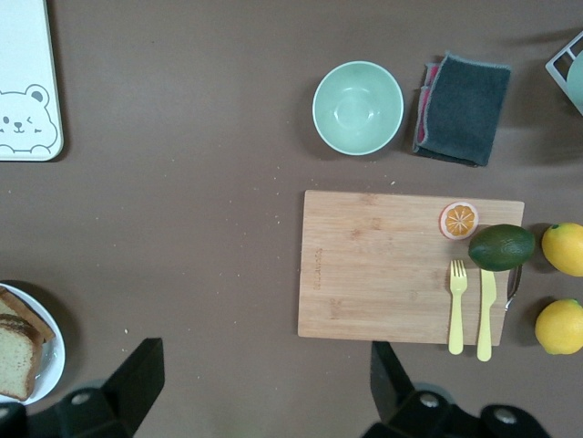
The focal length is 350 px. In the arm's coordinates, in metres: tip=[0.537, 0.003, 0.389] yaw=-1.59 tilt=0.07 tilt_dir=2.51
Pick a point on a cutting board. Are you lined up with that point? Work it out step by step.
Cutting board: pixel (377, 255)
Going straight down, the gripper lands at: (293, 216)
Error right in the picture: about 0.128 m
Error up in the picture: about -0.059 m
Picture right, in the arm's axes = (cos(yaw), sin(yaw)) = (cos(-1.59), sin(-1.59)) = (-0.019, -1.000)
Picture up, in the arm's axes = (-sin(yaw), cos(yaw)) = (1.000, -0.019)
Move = error right * picture right + error up * picture up = 0.128 * (-0.019, -1.000) + (-0.059) * (1.000, -0.019) = (-0.061, -0.127) m
Goal = tip + move = (0.537, 0.003) + (-0.061, -0.127) = (0.476, -0.124) m
Distance to move = sqrt((-0.061)^2 + (-0.127)^2) = 0.141 m
Lined up (within 0.02 m)? 0.141 >= 0.02, so no
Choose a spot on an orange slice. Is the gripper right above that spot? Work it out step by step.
Orange slice: pixel (458, 219)
Going straight down, the gripper lands at: (293, 216)
Error right in the picture: about 0.246 m
Error up in the picture: about -0.003 m
Picture right, in the arm's axes = (cos(yaw), sin(yaw)) = (cos(-1.59), sin(-1.59)) = (-0.019, -1.000)
Picture up, in the arm's axes = (-sin(yaw), cos(yaw)) = (1.000, -0.019)
Move = error right * picture right + error up * picture up = 0.246 * (-0.019, -1.000) + (-0.003) * (1.000, -0.019) = (-0.008, -0.246) m
Goal = tip + move = (0.537, 0.003) + (-0.008, -0.246) = (0.529, -0.243) m
Distance to move = sqrt((-0.008)^2 + (-0.246)^2) = 0.246 m
Lined up (within 0.02 m)? 0.246 >= 0.02, so no
